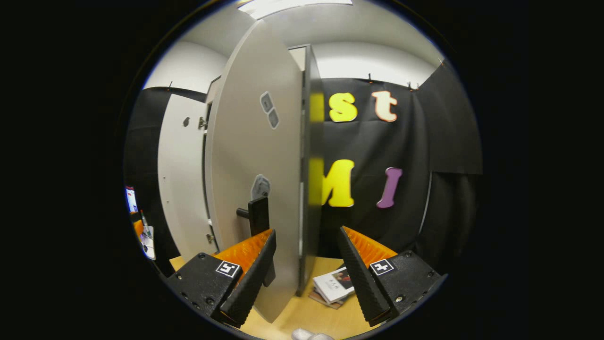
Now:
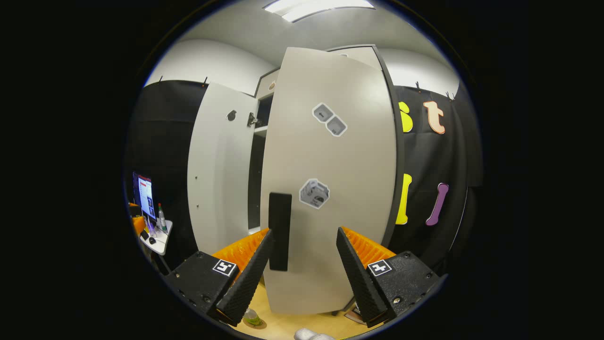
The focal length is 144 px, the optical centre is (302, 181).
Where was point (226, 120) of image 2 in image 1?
[182, 126]
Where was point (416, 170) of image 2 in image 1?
[359, 155]
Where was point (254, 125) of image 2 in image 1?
[203, 127]
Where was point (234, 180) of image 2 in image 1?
[190, 177]
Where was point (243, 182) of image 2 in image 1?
[198, 177]
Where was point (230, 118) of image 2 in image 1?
[185, 124]
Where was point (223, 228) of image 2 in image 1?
[188, 220]
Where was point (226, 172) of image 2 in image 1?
[184, 170]
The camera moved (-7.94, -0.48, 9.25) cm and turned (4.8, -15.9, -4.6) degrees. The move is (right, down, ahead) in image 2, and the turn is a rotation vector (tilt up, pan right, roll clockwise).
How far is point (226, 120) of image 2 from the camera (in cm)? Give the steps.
Match in image 1: (182, 126)
Lens distortion: too large to triangulate
Depth ≈ 39.2 cm
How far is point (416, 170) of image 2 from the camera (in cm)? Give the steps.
Match in image 1: (359, 155)
Lens distortion: too large to triangulate
Depth ≈ 58.4 cm
